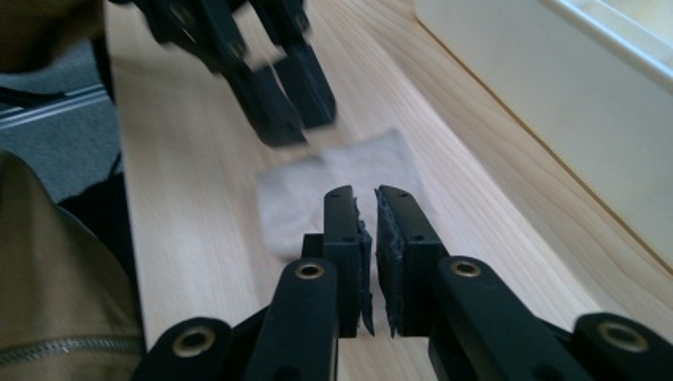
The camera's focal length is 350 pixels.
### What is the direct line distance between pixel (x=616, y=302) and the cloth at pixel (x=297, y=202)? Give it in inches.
6.6 inches

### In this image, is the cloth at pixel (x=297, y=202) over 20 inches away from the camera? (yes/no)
no

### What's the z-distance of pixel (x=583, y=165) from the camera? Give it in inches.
7.4 inches

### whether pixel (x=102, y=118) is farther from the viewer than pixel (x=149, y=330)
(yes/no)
yes

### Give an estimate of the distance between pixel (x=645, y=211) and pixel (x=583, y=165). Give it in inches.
1.4 inches

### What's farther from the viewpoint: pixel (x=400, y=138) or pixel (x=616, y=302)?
pixel (x=400, y=138)

